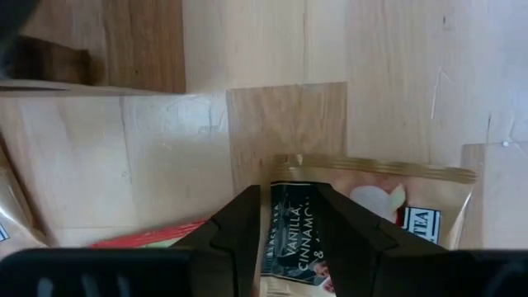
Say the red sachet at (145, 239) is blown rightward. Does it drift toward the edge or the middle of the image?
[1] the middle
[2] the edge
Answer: [1]
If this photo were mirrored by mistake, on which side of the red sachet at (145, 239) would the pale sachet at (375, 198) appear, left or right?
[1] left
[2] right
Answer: [1]
